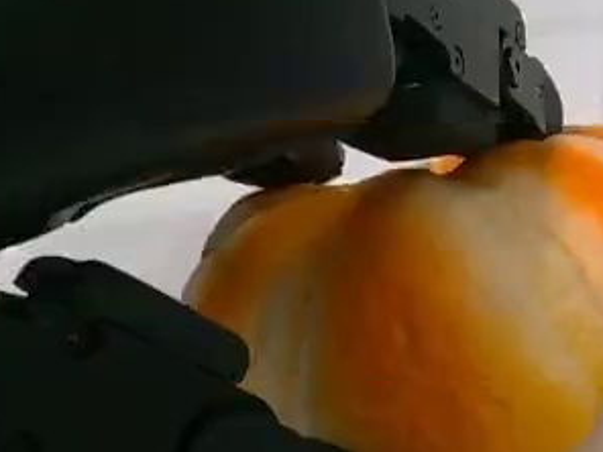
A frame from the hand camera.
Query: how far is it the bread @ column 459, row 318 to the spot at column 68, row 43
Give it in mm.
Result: The bread @ column 459, row 318 and the spot at column 68, row 43 sit about 77 mm from each other.
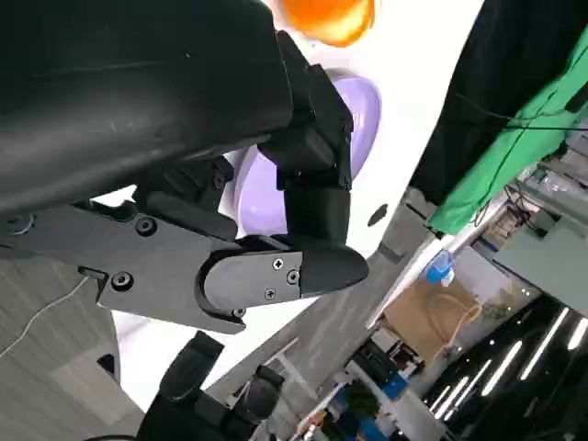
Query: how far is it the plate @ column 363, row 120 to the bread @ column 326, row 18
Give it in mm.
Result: The plate @ column 363, row 120 and the bread @ column 326, row 18 sit about 157 mm from each other.
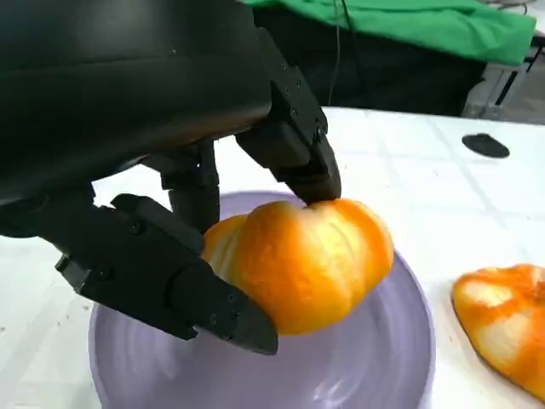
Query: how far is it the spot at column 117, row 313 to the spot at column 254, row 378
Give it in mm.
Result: The spot at column 117, row 313 and the spot at column 254, row 378 sit about 88 mm from each other.
